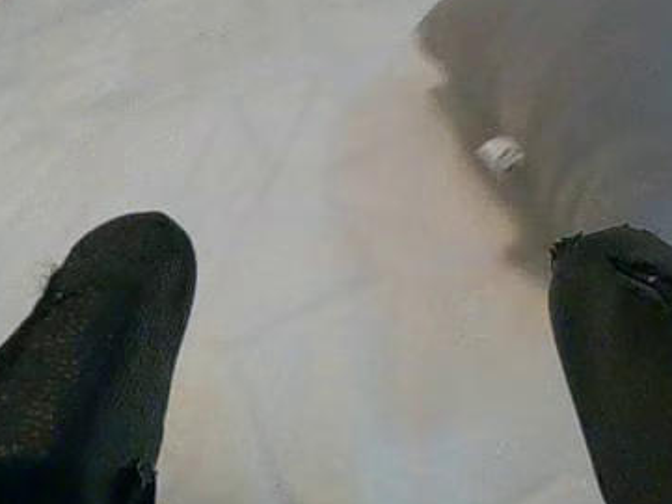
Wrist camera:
What's the z-distance of the surface at [73, 218] from the camera?
Answer: ~0.453 m
Depth reading at the surface at [205, 220]?
Answer: ~0.425 m
Give an estimate of the distance between the surface at [73, 218] and the surface at [592, 248].
Answer: ~0.407 m
How far from the camera would you say the surface at [134, 233] is?
Answer: ~0.095 m
Range to the surface at [337, 205]?
Answer: ~0.408 m
How far is the surface at [205, 220] located from the surface at [285, 257]?
Answer: ~0.062 m
Give me the range from the camera to the surface at [592, 248].
Answer: ~0.094 m
Say the depth of the surface at [285, 257].
Answer: ~0.391 m
